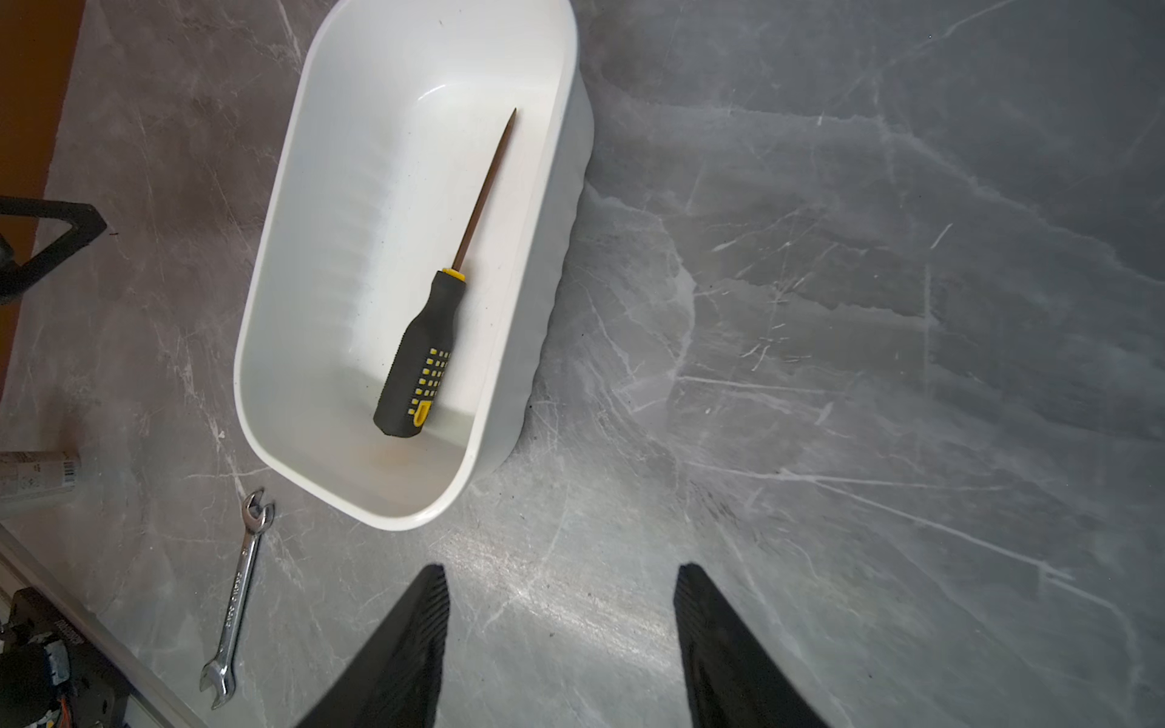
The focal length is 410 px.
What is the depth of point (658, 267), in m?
0.212
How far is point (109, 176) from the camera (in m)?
0.418
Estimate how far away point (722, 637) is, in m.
0.070
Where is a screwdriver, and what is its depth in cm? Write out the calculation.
Position in the image: (426, 342)
Edge pixels: (392, 436), (516, 114)
Apparent span = sqrt((516 - 392)**2 + (436 - 114)**2) = 345 px
Real span ~ 18.8 cm
Distance from the camera = focal length * real span / apparent span = 410 * 18.8 / 345 = 22.3 cm
